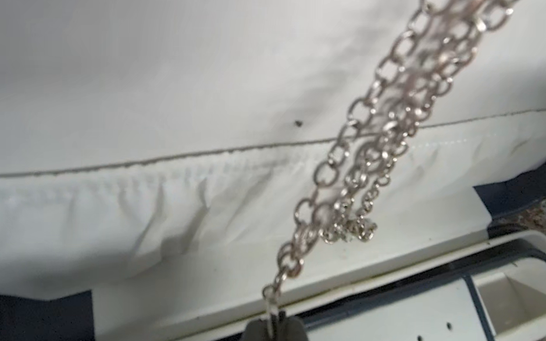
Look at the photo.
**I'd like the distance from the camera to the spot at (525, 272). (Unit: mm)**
176

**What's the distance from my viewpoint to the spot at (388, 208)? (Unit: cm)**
15.5

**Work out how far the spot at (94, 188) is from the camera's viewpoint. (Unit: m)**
0.090

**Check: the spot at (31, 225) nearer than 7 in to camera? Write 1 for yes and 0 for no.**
1

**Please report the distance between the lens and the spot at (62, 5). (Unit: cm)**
5.3

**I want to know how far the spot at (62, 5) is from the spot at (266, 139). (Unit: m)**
0.059

